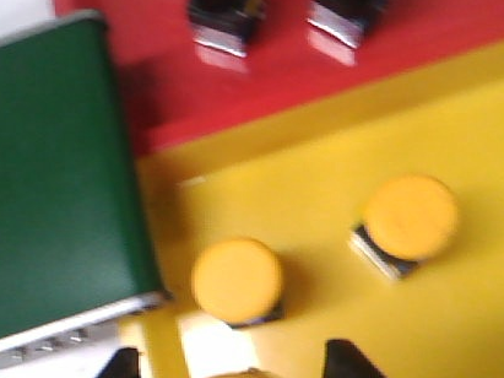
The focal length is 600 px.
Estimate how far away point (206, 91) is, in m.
0.358
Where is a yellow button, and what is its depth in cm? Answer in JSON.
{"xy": [236, 276], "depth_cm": 25.9}
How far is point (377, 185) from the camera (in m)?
0.333
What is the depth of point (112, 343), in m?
0.341
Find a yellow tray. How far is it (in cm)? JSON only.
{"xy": [499, 338], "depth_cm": 30.8}
